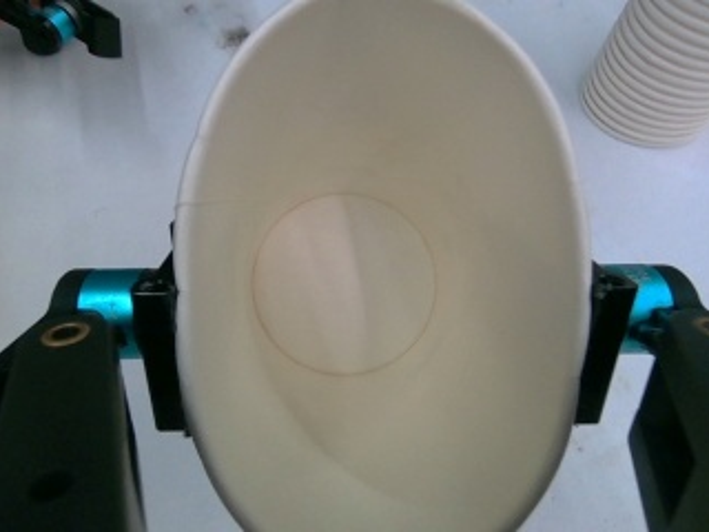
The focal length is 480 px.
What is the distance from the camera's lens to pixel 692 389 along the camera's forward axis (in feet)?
0.213

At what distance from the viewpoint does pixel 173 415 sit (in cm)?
8.3

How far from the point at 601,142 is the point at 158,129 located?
0.260m

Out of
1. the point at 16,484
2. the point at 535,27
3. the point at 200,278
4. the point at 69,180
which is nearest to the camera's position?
the point at 16,484

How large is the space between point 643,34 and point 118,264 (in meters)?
0.285

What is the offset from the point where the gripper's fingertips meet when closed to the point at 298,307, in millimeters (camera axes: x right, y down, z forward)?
(-16, 4, 10)

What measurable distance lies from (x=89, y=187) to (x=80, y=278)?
21.0cm

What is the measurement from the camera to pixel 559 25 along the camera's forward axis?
335 millimetres

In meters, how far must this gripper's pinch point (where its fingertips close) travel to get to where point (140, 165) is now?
0.210

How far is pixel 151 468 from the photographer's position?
0.193m

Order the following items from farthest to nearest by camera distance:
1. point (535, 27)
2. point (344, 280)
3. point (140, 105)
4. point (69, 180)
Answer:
point (535, 27)
point (140, 105)
point (69, 180)
point (344, 280)

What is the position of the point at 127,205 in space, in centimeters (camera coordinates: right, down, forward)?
(-12.4, -3.3, 25.5)

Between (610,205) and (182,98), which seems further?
(182,98)

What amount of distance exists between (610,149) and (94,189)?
29.3 cm

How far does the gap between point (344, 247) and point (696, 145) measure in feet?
0.861

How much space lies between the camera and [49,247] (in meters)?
0.241

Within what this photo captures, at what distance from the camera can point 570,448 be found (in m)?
0.203

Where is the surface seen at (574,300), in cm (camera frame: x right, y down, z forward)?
(3.8, 0.6, 8.5)

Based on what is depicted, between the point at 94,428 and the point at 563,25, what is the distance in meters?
0.376

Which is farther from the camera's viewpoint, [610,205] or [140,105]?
[140,105]

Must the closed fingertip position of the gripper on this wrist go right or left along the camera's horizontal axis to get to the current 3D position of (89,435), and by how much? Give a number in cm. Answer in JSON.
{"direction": "left", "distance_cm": 3.1}

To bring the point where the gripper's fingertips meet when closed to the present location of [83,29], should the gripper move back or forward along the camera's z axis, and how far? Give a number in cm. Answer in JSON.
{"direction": "forward", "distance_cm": 10.9}

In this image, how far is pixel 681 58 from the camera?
237 mm

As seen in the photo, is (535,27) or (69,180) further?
(535,27)

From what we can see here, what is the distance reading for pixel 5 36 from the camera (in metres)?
0.318

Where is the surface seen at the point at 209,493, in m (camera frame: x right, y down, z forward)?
(-0.059, 0.092, 0.191)

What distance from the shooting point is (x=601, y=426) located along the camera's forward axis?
8.20 inches
